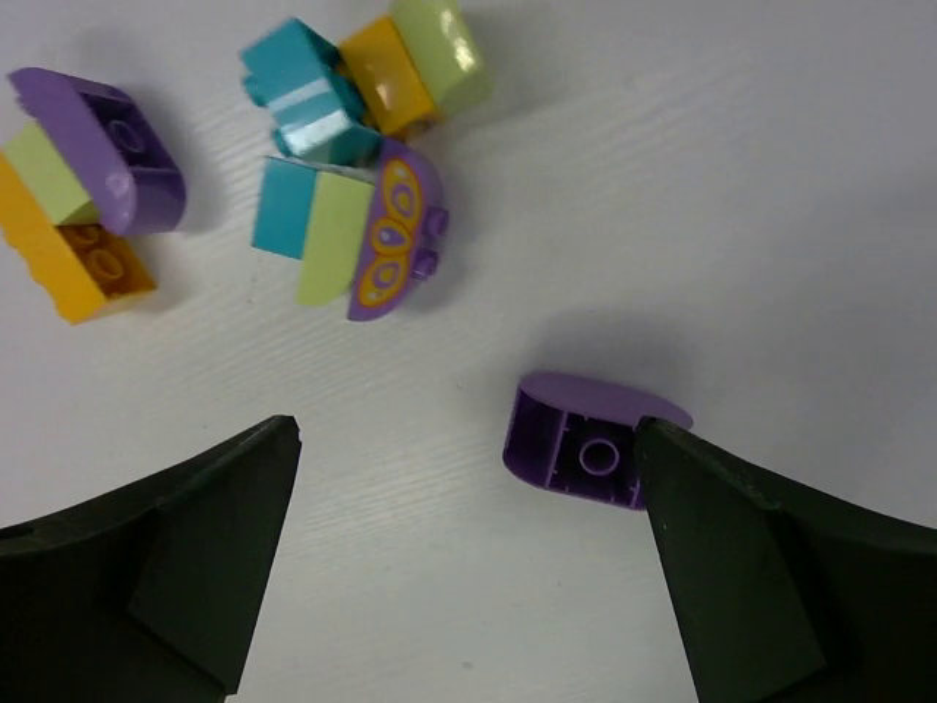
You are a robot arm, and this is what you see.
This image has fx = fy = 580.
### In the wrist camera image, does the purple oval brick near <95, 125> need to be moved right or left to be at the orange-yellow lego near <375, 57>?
right

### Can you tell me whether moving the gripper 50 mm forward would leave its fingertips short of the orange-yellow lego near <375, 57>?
Yes.

